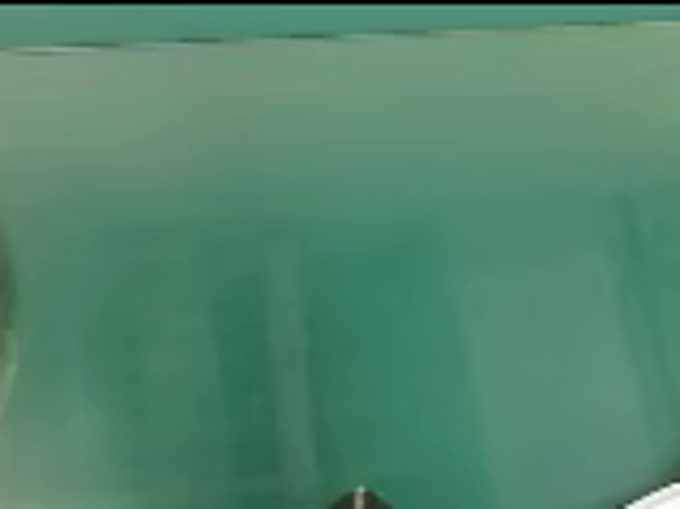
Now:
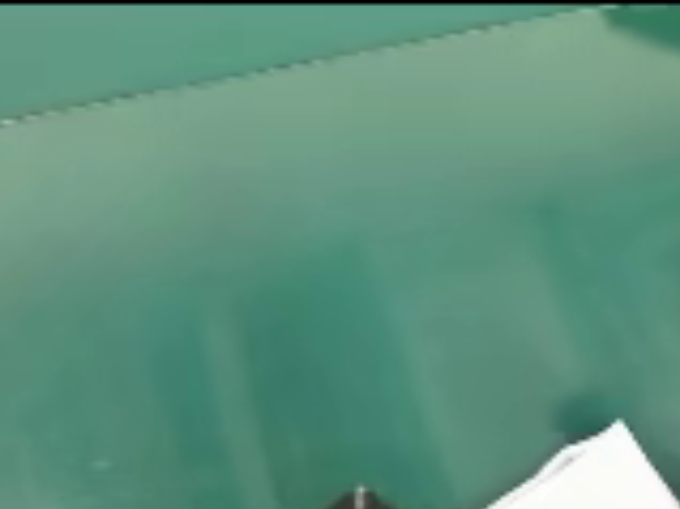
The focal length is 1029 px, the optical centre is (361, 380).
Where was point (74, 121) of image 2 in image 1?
[265, 57]
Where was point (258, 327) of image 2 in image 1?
[423, 289]
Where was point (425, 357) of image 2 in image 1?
[583, 345]
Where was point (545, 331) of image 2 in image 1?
out of view
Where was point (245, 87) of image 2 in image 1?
[436, 47]
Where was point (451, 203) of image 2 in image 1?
[625, 193]
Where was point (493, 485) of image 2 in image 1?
[635, 483]
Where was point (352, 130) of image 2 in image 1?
[536, 105]
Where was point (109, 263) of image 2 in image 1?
[284, 203]
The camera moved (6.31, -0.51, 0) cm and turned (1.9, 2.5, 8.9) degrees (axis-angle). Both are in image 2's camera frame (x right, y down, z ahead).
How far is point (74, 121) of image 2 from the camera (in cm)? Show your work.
Match in image 1: (265, 57)
Lens distortion: small
Without the rotation = (265, 57) rotated by (-1.9, -2.5, -8.9) degrees = (175, 114)
Shift in x = 175 - 74 = 101 px
Pixels from centre = 175 - 361 = -186 px
Depth = (focal length · move right - pixels from centre · move ahead) / shift = (1029 · 6.31 - (-186) · 0) / 101 = (6492.99 - 0) / 101 = 6492.99 / 101 = 64.3 cm
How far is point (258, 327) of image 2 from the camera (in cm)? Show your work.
Match in image 1: (423, 289)
Lens distortion: small
Without the rotation = (423, 289) rotated by (-1.9, -2.5, -8.9) degrees = (366, 318)
Shift in x = 366 - 258 = 108 px
Pixels from centre = 366 - 361 = 5 px
Depth = (focal length · move right - pixels from centre · move ahead) / shift = (1029 · 6.31 - 5 · 0) / 108 = (6492.99 - 0) / 108 = 6492.99 / 108 = 60.1 cm
